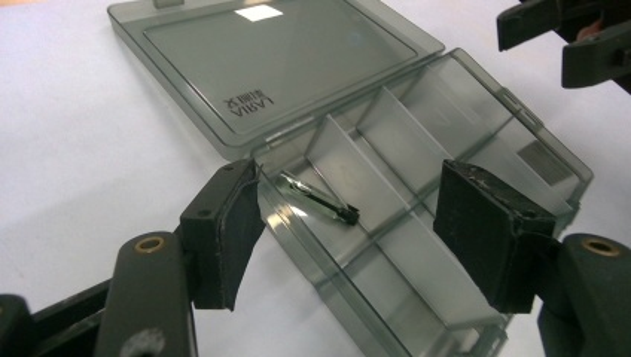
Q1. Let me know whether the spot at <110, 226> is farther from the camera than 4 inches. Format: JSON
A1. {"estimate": true}

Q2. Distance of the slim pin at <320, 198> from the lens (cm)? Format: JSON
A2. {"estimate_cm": 18.7}

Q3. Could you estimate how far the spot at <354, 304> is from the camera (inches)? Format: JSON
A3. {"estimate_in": 5.1}

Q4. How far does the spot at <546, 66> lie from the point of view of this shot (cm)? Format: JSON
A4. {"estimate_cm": 36.1}

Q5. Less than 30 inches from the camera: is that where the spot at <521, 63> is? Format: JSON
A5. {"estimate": true}

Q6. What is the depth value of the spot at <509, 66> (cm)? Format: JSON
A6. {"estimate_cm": 33.7}

